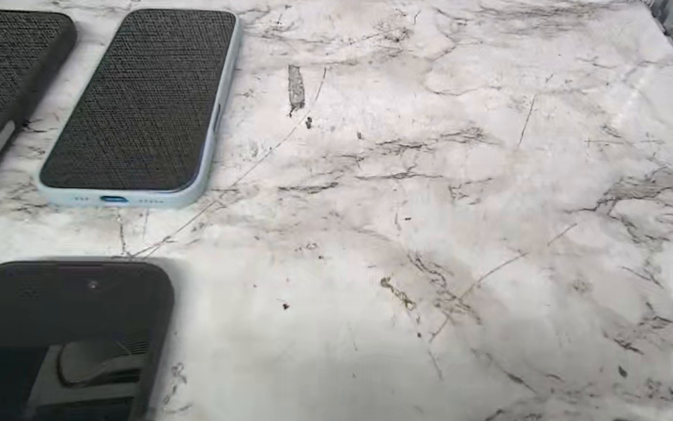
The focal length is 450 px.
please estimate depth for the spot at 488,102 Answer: Relative to the camera, the spot at 488,102 sits at a depth of 11.1 inches.
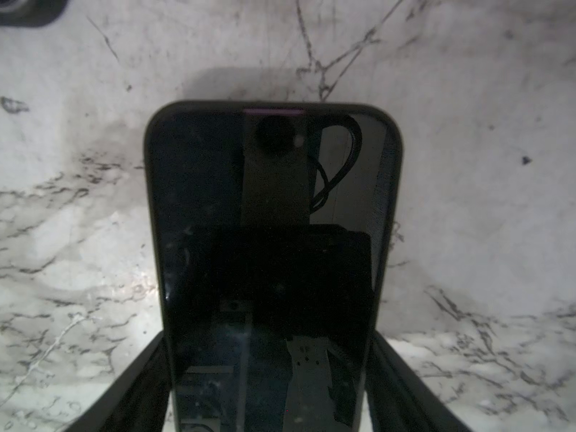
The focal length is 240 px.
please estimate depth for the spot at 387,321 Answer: Relative to the camera, the spot at 387,321 sits at a depth of 4.0 inches.
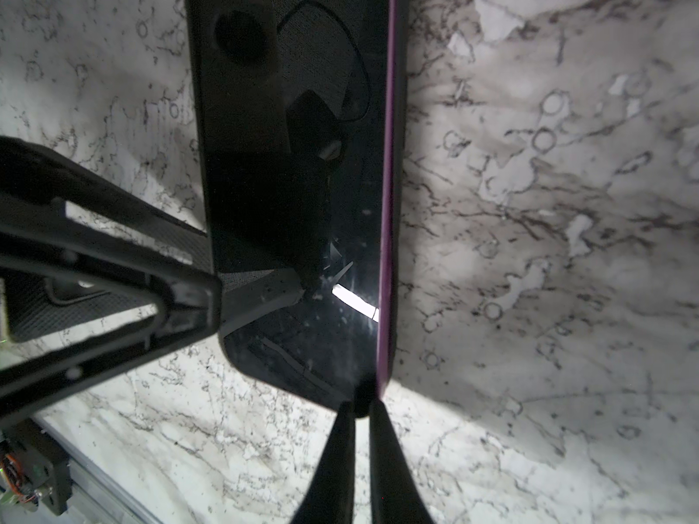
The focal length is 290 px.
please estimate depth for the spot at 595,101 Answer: Relative to the camera, the spot at 595,101 sits at a depth of 2.7 inches.
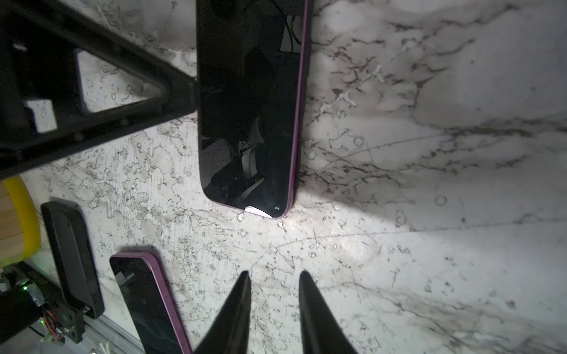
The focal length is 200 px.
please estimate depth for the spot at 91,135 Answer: Relative to the camera, the spot at 91,135 sits at a depth of 3.0 inches.
